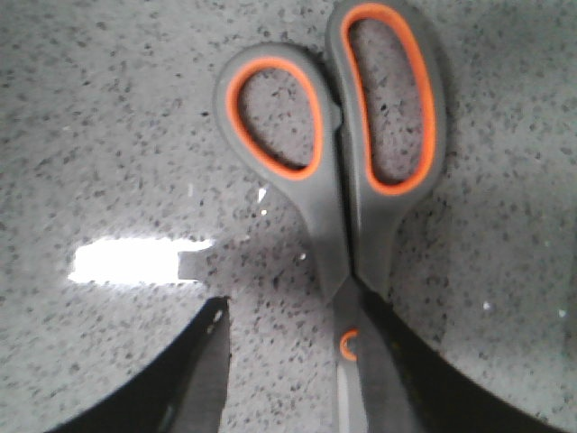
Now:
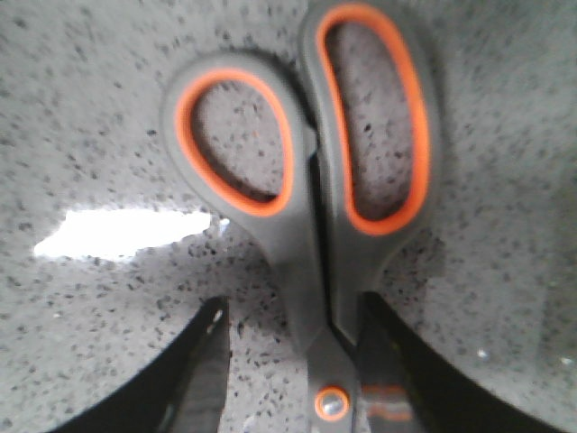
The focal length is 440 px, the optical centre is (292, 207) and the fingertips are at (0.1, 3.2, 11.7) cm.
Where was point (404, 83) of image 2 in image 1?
[413, 68]
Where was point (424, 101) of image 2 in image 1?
[430, 83]
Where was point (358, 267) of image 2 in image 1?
[376, 225]
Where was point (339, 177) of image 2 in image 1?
[360, 146]
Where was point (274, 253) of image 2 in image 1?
[305, 212]
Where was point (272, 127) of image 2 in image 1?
[304, 108]
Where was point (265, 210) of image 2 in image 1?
[298, 175]
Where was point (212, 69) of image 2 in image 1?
[255, 57]
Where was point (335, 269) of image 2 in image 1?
[356, 226]
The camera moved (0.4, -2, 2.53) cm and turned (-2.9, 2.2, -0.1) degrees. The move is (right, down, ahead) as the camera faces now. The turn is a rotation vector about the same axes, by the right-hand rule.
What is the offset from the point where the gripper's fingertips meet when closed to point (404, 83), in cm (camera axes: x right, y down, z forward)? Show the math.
Same point in image 1: (413, 68)
Lens distortion: small
With the camera's turn undone = (413, 68) rotated by (2.9, -2.2, 0.1) degrees = (397, 45)
Shift in y = 45 - 83 = -38 px
Pixels from centre = 45 - 207 = -162 px
Depth = (focal length * move down - pixels from centre * move ahead) / shift = (440 * (-2) - (-162) * 2.53) / (-38) = (-880 - (-409.86)) / (-38) = -470.14 / (-38) = 12.4 cm
Right of the camera = (x - centre x) * depth / focal length = (404 - 292) * 12.4 / 440 = 3.2 cm
Down from the camera = (y - centre y) * depth / focal length = (83 - 207) * 12.4 / 440 = -3.5 cm
Offset = (right, down, depth) - fingertips = (3.2, -3.5, 12.4) - (0.1, 3.2, 11.7) = (3.1, -6.7, 0.7) cm
Between the fingers? no
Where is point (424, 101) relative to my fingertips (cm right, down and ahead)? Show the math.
Same point in image 1: (430, 83)
Lens distortion: small
With the camera's turn undone = (430, 83) rotated by (2.9, -2.2, 0.1) degrees = (414, 60)
Shift in y = 60 - 101 = -41 px
Pixels from centre = 60 - 207 = -147 px
Depth = (focal length * move down - pixels from centre * move ahead) / shift = (440 * (-2) - (-147) * 2.53) / (-41) = (-880 - (-371.91)) / (-41) = -508.09 / (-41) = 12.4 cm
Right of the camera = (x - centre x) * depth / focal length = (424 - 292) * 12.4 / 440 = 3.7 cm
Down from the camera = (y - centre y) * depth / focal length = (101 - 207) * 12.4 / 440 = -3.0 cm
Offset = (right, down, depth) - fingertips = (3.7, -3.0, 12.4) - (0.1, 3.2, 11.7) = (3.6, -6.2, 0.7) cm
Between the fingers? no
